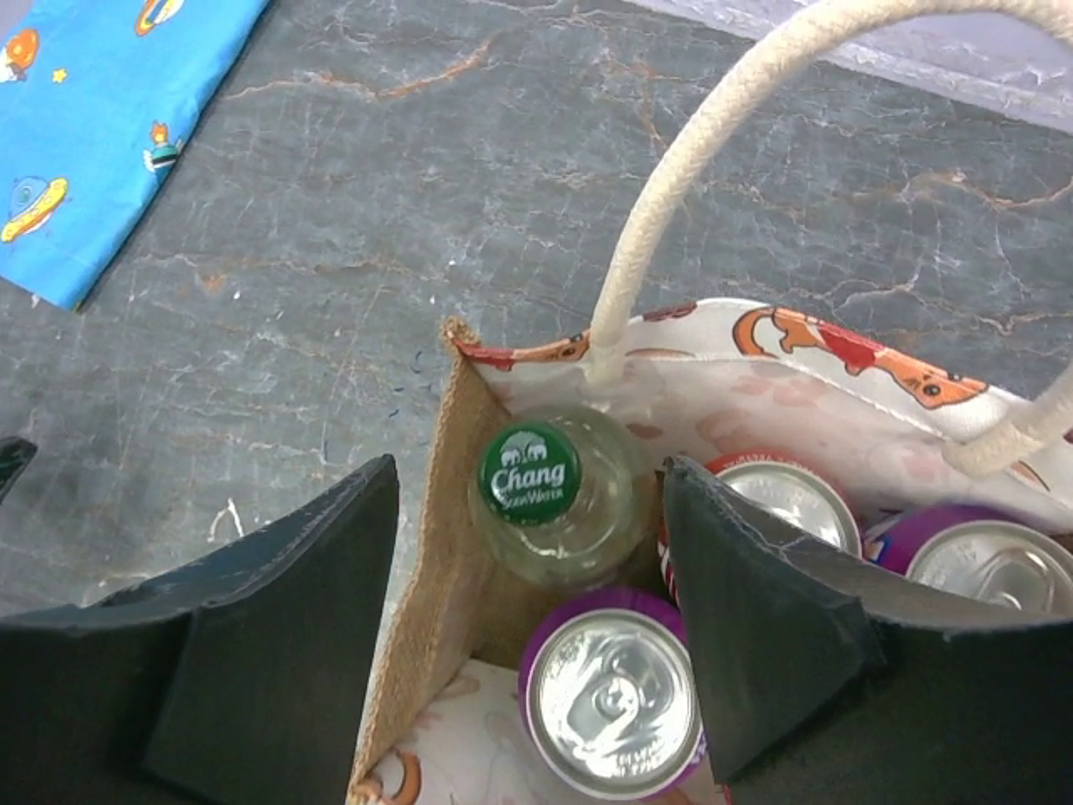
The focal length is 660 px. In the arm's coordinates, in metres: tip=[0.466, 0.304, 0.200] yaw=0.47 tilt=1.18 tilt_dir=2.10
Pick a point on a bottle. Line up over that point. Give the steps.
Bottle: at (564, 498)
Spot straight below the gripper: (535, 486)
Error right in the image ≈ 0.007 m
Error up in the image ≈ -0.002 m
Image right, in the arm's axes = (cos(yaw), sin(yaw)) = (cos(0.47), sin(0.47)) = (0.892, 0.453)
Image up, in the arm's axes = (-sin(yaw), cos(yaw)) = (-0.453, 0.892)
Move = error right * image right + error up * image up = 0.007 * (0.892, 0.453) + (-0.002) * (-0.453, 0.892) = (0.007, 0.001) m
Goal = tip + move = (0.466, 0.304) + (0.007, 0.001) = (0.473, 0.305) m
Distance to move = sqrt(0.007^2 + 0.001^2) = 0.007 m
Already lined up (within 0.02 m)? 0.007 < 0.02, so yes
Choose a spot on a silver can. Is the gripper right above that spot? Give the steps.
Silver can: at (1000, 562)
Spot straight below the gripper: (535, 486)
Error right in the image ≈ 0.129 m
Error up in the image ≈ -0.017 m
Image right, in the arm's axes = (cos(yaw), sin(yaw)) = (cos(0.47), sin(0.47)) = (0.892, 0.453)
Image up, in the arm's axes = (-sin(yaw), cos(yaw)) = (-0.453, 0.892)
Move = error right * image right + error up * image up = 0.129 * (0.892, 0.453) + (-0.017) * (-0.453, 0.892) = (0.123, 0.043) m
Goal = tip + move = (0.466, 0.304) + (0.123, 0.043) = (0.589, 0.347) m
Distance to move = sqrt(0.123^2 + 0.043^2) = 0.130 m
Lined up (within 0.02 m)? 0.130 >= 0.02, so no
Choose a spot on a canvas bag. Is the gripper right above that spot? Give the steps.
Canvas bag: at (710, 378)
Spot straight below the gripper: (535, 486)
Error right in the image ≈ 0.051 m
Error up in the image ≈ 0.045 m
Image right, in the arm's axes = (cos(yaw), sin(yaw)) = (cos(0.47), sin(0.47)) = (0.892, 0.453)
Image up, in the arm's axes = (-sin(yaw), cos(yaw)) = (-0.453, 0.892)
Move = error right * image right + error up * image up = 0.051 * (0.892, 0.453) + 0.045 * (-0.453, 0.892) = (0.025, 0.063) m
Goal = tip + move = (0.466, 0.304) + (0.025, 0.063) = (0.491, 0.367) m
Distance to move = sqrt(0.025^2 + 0.063^2) = 0.068 m
Lined up (within 0.02 m)? 0.068 >= 0.02, so no
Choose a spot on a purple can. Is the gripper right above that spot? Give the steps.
Purple can: at (606, 678)
Spot straight below the gripper: (535, 486)
Error right in the image ≈ 0.013 m
Error up in the image ≈ -0.049 m
Image right, in the arm's axes = (cos(yaw), sin(yaw)) = (cos(0.47), sin(0.47)) = (0.892, 0.453)
Image up, in the arm's axes = (-sin(yaw), cos(yaw)) = (-0.453, 0.892)
Move = error right * image right + error up * image up = 0.013 * (0.892, 0.453) + (-0.049) * (-0.453, 0.892) = (0.034, -0.038) m
Goal = tip + move = (0.466, 0.304) + (0.034, -0.038) = (0.500, 0.266) m
Distance to move = sqrt(0.034^2 + (-0.038)^2) = 0.051 m
Lined up (within 0.02 m)? 0.051 >= 0.02, so no
